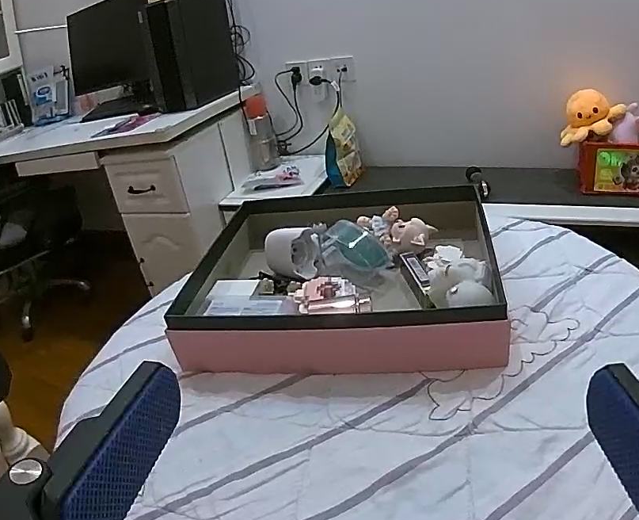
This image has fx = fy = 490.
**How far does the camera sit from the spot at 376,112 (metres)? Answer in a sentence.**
The spot at 376,112 sits about 1.55 m away.

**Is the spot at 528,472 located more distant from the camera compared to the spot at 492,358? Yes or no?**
No

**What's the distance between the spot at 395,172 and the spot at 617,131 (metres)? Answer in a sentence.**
It comes to 0.72 m.

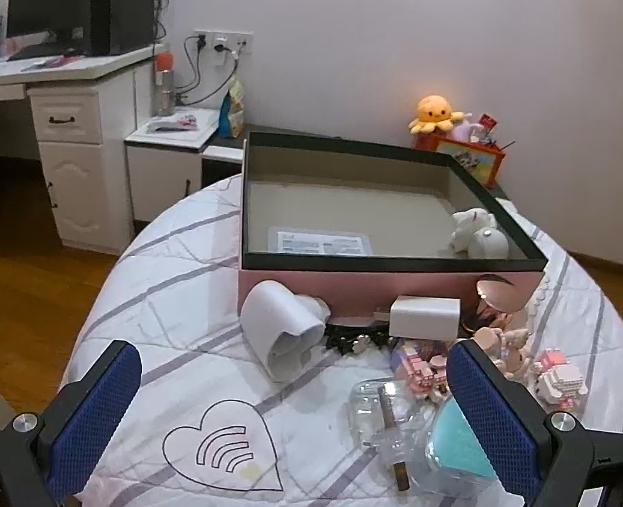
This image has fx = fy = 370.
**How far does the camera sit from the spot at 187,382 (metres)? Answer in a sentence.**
The spot at 187,382 sits about 0.21 m away.

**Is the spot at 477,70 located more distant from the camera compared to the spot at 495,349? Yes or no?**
Yes

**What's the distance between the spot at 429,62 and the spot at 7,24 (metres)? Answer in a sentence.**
It comes to 1.88 m.

